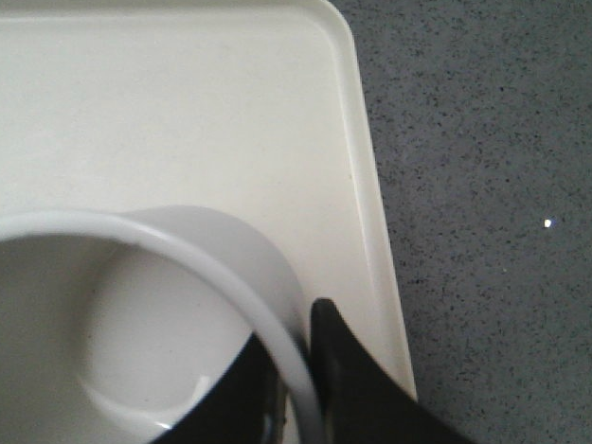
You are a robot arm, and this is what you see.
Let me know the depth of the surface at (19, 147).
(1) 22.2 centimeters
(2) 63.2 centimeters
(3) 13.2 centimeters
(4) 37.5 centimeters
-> 1
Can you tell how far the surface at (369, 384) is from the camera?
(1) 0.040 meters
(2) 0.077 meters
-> 2
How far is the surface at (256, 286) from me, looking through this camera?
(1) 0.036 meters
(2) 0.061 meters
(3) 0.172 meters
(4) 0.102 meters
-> 3
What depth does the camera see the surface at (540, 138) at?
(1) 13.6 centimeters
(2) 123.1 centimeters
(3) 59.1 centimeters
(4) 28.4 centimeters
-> 4
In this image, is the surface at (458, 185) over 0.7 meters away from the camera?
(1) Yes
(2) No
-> 2
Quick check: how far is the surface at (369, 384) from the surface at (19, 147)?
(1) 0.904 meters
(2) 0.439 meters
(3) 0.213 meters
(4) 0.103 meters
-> 3
